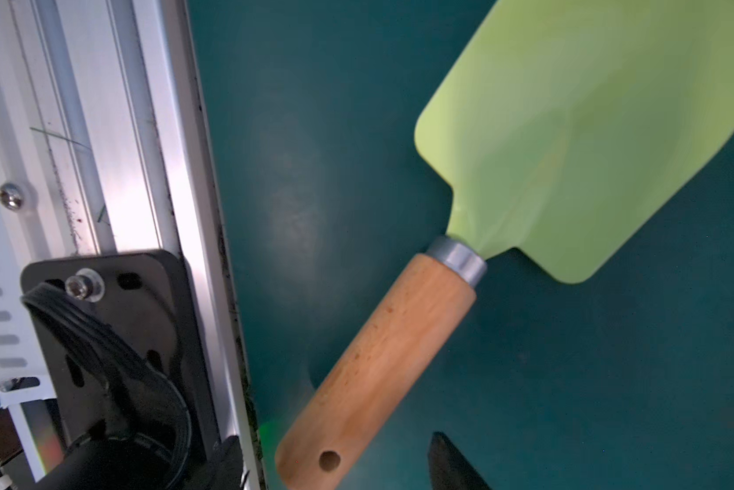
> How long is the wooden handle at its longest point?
Probably 0.079 m.
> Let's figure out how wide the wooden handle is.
About 0.021 m, judging by the image.
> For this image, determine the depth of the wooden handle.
0.085 m, roughly.
